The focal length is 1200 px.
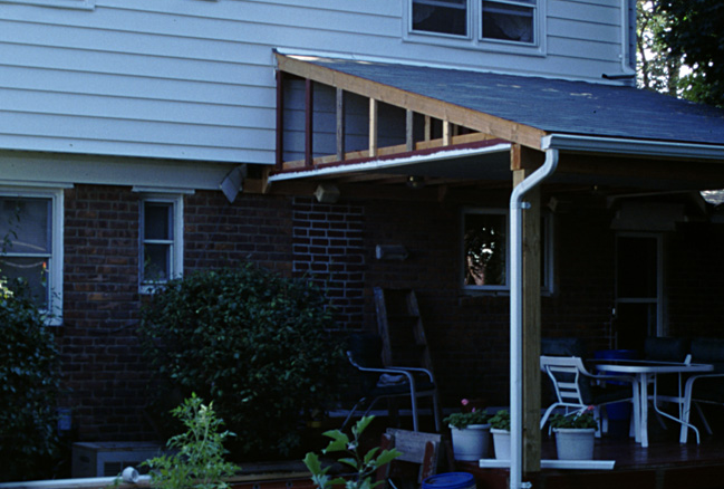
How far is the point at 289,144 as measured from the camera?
11.6 m

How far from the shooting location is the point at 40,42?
10637mm

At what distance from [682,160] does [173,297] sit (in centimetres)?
422

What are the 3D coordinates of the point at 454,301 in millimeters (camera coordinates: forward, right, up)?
(12669, 971, -604)

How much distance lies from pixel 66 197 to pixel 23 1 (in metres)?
1.79

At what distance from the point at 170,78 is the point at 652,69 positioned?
24203mm

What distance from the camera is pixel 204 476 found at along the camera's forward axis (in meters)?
5.19

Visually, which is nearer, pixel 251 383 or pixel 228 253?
pixel 251 383

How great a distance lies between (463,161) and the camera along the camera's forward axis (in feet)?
32.2

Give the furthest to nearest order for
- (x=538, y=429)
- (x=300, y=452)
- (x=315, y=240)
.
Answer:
(x=315, y=240) > (x=300, y=452) > (x=538, y=429)

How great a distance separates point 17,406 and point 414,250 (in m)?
5.36

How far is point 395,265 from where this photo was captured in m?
12.3

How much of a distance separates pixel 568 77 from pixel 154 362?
6.01m

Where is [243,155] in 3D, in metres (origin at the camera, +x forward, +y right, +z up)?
(11.46, -1.14, 0.85)

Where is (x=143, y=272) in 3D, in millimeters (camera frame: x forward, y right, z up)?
(11247, -2064, -268)

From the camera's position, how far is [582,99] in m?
10.8

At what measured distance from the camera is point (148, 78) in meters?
11.1

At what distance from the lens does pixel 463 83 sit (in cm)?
1077

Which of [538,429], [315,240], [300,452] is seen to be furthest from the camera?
[315,240]

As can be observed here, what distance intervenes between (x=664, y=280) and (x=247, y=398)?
6858 millimetres

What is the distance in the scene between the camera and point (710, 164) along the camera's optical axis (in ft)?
30.4

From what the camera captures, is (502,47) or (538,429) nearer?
(538,429)

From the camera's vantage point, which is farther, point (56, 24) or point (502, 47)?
point (502, 47)
